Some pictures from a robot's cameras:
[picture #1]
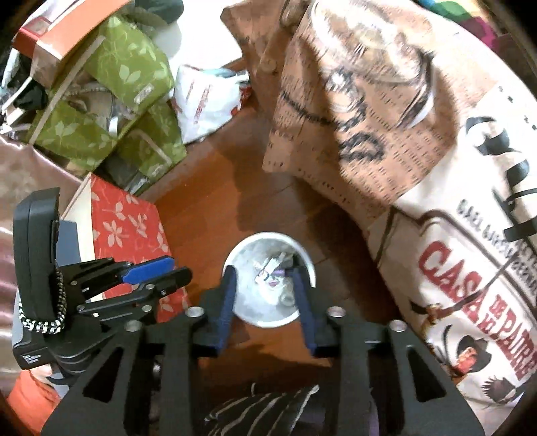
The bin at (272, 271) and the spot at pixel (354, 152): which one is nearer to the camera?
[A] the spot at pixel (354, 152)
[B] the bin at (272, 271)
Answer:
A
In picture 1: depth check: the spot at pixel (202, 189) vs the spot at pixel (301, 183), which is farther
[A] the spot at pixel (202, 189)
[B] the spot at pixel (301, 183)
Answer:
A
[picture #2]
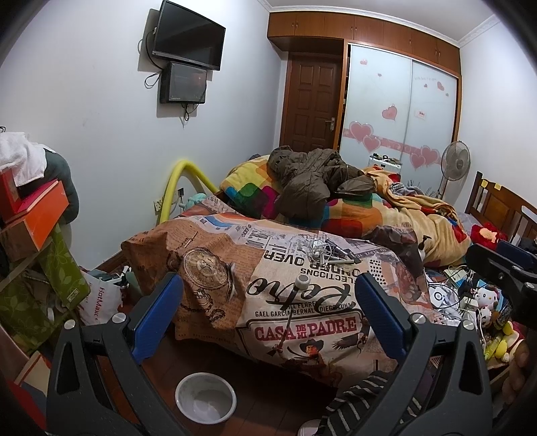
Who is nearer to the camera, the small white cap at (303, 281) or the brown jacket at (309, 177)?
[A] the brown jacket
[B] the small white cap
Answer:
B
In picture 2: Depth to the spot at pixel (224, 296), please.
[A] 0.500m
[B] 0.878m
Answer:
A
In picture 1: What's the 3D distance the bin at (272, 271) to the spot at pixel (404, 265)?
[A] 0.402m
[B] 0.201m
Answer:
A
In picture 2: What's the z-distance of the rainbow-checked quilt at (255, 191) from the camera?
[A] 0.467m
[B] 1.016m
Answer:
B
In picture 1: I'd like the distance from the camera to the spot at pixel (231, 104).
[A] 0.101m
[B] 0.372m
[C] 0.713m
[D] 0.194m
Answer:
C
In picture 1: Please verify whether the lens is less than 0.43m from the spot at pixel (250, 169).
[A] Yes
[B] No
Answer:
B
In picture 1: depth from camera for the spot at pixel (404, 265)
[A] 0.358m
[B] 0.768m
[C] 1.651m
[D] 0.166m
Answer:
D
